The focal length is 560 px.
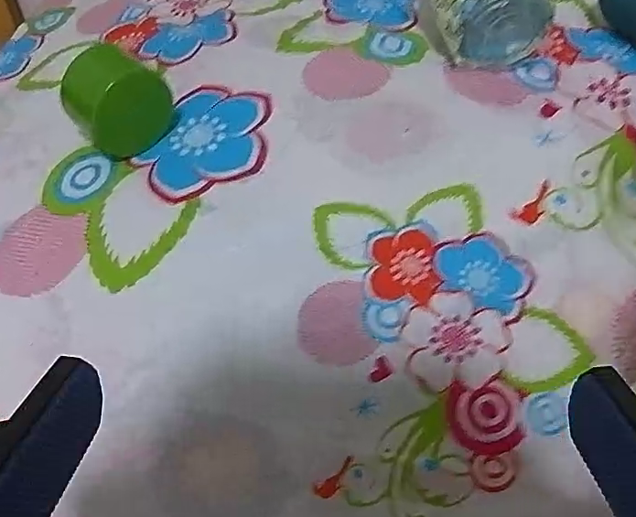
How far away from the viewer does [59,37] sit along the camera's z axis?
40.6 centimetres

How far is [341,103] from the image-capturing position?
304mm

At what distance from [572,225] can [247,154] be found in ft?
0.535

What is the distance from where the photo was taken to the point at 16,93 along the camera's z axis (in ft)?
1.176

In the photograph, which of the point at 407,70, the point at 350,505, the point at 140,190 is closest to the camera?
the point at 350,505

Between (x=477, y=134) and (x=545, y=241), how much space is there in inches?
3.00

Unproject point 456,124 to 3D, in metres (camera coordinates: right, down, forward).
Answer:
(0.072, -0.069, 0.282)

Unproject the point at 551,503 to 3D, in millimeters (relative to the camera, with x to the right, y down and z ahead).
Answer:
(75, 82, 161)

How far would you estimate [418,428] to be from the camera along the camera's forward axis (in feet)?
0.608

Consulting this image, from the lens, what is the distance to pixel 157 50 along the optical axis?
0.367 m

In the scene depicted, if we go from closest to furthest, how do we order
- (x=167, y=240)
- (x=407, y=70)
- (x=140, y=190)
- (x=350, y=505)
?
(x=350, y=505) < (x=167, y=240) < (x=140, y=190) < (x=407, y=70)

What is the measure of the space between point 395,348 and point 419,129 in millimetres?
128

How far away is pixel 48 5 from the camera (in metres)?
0.460

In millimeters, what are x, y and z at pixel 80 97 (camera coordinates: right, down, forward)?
(-125, -82, 268)

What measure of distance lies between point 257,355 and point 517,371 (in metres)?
0.097

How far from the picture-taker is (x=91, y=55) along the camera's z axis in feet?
0.898

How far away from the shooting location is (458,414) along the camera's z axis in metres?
0.187

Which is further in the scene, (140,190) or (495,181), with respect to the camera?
(140,190)

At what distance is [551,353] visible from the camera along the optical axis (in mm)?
196

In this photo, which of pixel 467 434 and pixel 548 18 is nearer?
pixel 467 434

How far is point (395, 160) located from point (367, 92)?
0.060 metres
